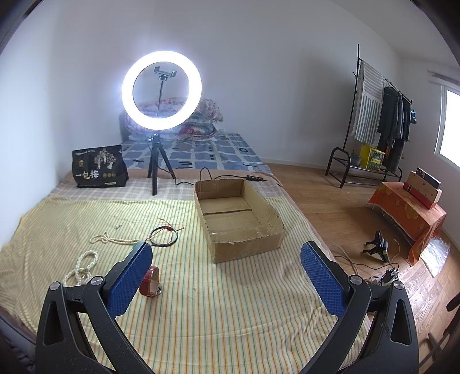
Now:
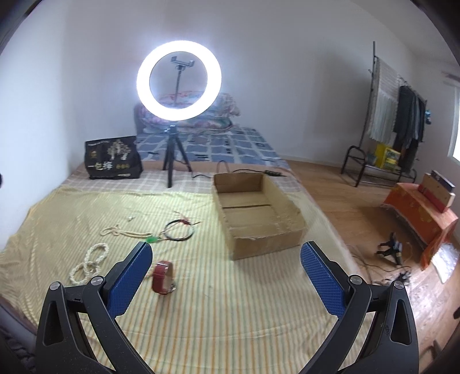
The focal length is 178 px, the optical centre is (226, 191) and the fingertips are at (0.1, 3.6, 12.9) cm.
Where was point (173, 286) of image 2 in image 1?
[159, 289]
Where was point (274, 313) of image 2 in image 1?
[256, 313]
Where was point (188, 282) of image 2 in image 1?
[173, 285]
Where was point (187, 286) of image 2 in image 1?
[173, 289]
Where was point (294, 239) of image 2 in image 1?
[273, 242]
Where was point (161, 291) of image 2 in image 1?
[148, 294]
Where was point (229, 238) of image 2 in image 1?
[210, 243]
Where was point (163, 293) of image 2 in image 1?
[150, 296]
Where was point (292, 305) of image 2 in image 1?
[273, 305]
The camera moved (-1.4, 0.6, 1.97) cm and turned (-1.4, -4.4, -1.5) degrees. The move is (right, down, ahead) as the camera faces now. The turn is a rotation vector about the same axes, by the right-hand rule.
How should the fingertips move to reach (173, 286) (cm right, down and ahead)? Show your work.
Match in image 1: (159, 289)
Lens distortion: too large to triangulate
Depth ≈ 26.6 cm
Right of the camera ≈ -9.3 cm
Down from the camera ≈ 16.6 cm
From the fingertips = (right, down, depth) - fingertips = (-9.3, 16.6, 26.6) - (0.1, 3.6, 12.9) = (-9.4, 13.0, 13.7) cm
Is that point where the fingertips would close? no
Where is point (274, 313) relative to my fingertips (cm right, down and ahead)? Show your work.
Match in image 1: (256, 313)
Lens distortion: too large to triangulate
Depth ≈ 23.4 cm
Right of the camera ≈ 8.0 cm
Down from the camera ≈ 20.2 cm
From the fingertips = (right, down, depth) - fingertips = (8.0, 20.2, 23.4) - (0.1, 3.6, 12.9) = (7.9, 16.6, 10.5) cm
Is that point where the fingertips would close? no
